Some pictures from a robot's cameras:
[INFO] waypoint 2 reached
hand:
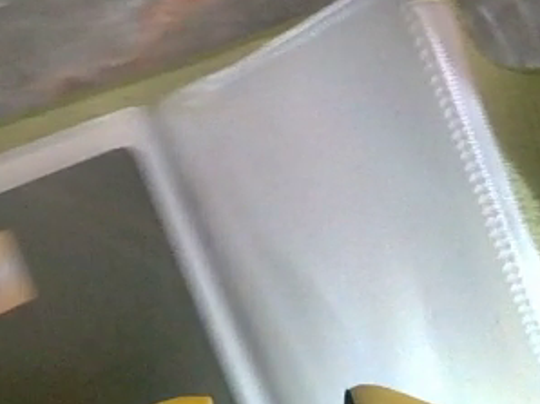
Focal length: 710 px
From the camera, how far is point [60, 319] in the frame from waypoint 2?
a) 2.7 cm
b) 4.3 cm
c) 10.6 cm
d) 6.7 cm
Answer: c) 10.6 cm
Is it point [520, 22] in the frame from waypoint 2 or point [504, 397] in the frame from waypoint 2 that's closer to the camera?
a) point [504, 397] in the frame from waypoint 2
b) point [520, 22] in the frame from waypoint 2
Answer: a) point [504, 397] in the frame from waypoint 2
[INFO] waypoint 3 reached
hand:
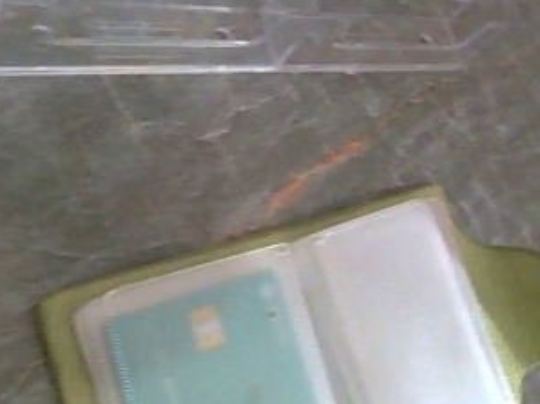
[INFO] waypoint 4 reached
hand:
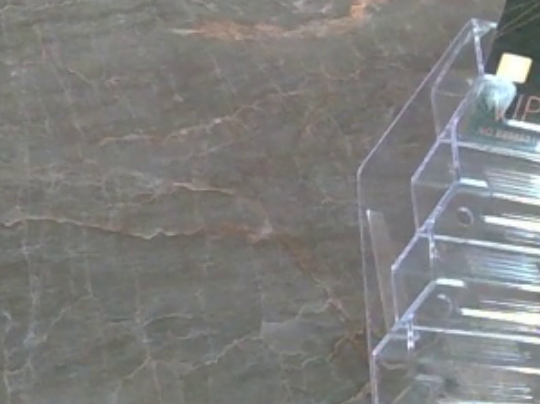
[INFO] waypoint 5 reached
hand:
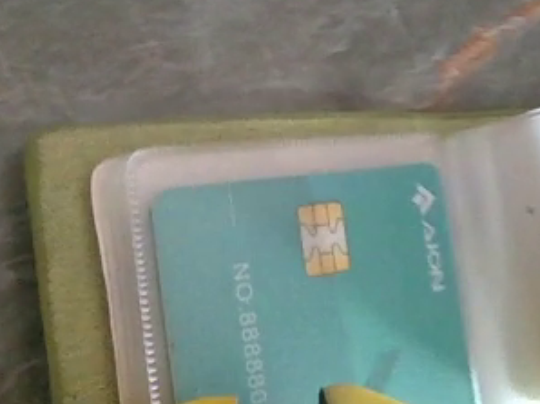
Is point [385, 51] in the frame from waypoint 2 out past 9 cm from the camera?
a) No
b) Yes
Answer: b) Yes
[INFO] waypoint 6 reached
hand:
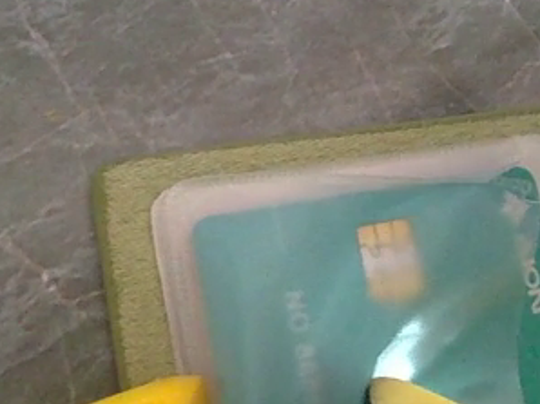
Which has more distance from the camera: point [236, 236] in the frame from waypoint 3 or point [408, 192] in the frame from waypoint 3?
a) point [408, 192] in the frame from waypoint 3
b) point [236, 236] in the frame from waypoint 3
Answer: a) point [408, 192] in the frame from waypoint 3
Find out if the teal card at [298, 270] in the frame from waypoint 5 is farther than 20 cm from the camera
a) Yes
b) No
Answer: b) No
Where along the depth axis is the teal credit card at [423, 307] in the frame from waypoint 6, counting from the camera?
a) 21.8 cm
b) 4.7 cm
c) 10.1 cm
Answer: c) 10.1 cm
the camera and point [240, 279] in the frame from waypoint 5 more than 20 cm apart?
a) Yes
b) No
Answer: b) No
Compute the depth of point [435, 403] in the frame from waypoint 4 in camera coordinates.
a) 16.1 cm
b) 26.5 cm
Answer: b) 26.5 cm
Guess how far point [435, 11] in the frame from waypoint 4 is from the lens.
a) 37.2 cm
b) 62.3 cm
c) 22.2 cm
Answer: a) 37.2 cm
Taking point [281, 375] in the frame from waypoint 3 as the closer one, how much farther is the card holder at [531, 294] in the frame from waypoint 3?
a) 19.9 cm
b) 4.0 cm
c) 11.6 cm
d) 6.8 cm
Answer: d) 6.8 cm
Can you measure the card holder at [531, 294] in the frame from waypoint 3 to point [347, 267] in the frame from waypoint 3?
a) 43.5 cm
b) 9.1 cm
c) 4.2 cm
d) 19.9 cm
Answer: b) 9.1 cm
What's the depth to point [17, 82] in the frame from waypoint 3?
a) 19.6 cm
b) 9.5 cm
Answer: a) 19.6 cm
